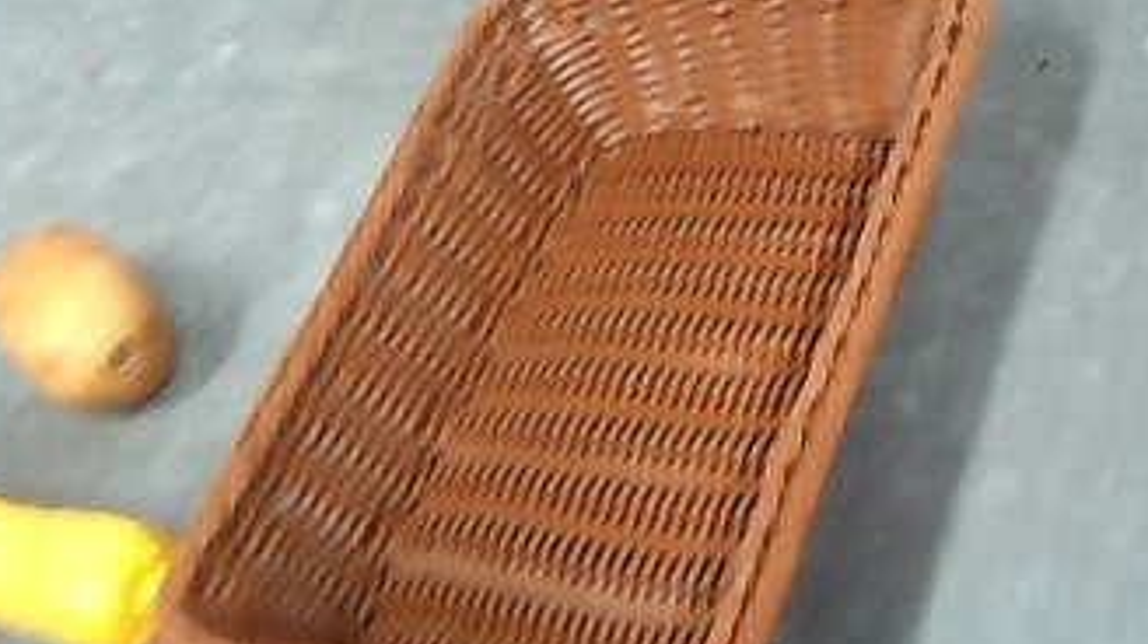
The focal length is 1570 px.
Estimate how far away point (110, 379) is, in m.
0.583
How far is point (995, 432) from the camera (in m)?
0.466
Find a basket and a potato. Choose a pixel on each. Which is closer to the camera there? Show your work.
Basket: at (505, 516), depth ≈ 50.7 cm
Potato: at (75, 316), depth ≈ 57.2 cm
Compare the depths: 50.7 < 57.2
Closer: basket
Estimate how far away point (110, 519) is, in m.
0.534
